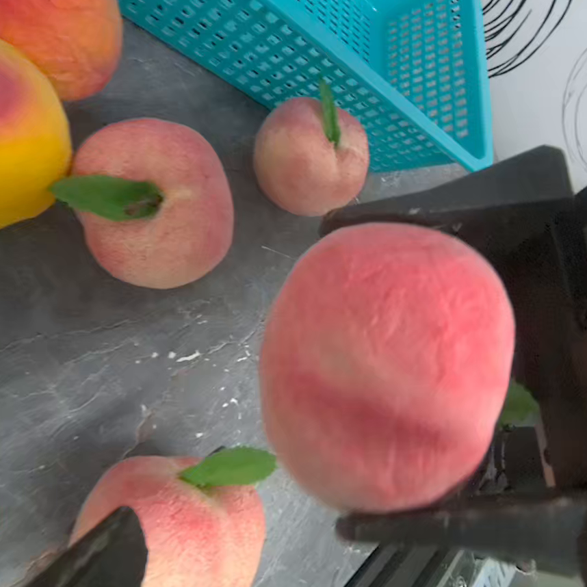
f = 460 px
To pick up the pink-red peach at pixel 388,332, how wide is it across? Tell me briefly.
6.2 centimetres, roughly.

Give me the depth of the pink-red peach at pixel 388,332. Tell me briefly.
10.6 centimetres, roughly.

